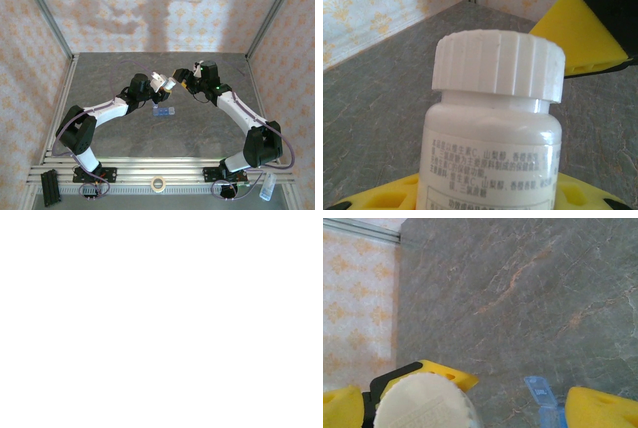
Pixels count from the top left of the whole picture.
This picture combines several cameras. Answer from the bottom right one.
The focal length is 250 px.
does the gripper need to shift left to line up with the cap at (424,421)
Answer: yes
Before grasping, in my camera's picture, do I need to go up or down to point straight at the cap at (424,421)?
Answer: down
